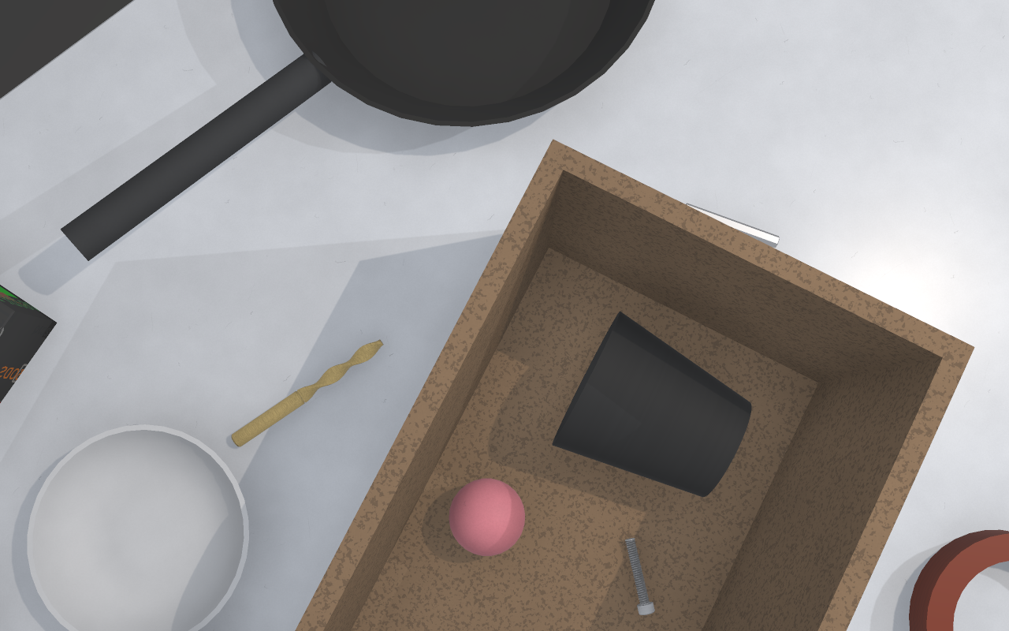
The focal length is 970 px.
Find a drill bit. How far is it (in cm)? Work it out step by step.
Location: (302, 395)
Opposite edges: (233, 442), (381, 341)
Apparent span = √((381 − 233)² + (442 − 341)²) = 179 px
Actual span ≈ 10.4 cm
Distance = focal length × actual span ÷ apparent span = 970 × 10.4 ÷ 179 = 56.4 cm
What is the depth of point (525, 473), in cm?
56.8
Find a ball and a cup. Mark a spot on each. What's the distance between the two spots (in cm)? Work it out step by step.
Ball: at (486, 517), depth ≈ 52.3 cm
Cup: at (653, 412), depth ≈ 49.5 cm
Gap across the image ≈ 10.5 cm
Depth gap = 52.3 − 49.5 = 2.8 cm
Total distance = √(gap across the image² + depth gap²) = √(10.5² + 2.8²) = 10.9 cm
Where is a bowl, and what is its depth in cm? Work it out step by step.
Location: (138, 533)
Opposite edges: (28, 527), (248, 527)
Apparent span = 248 − 28 = 220 px
Actual span ≈ 12.3 cm
Distance = focal length × actual span ÷ apparent span = 970 × 12.3 ÷ 220 = 54.2 cm
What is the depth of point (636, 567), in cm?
55.3
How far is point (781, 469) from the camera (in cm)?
55.9
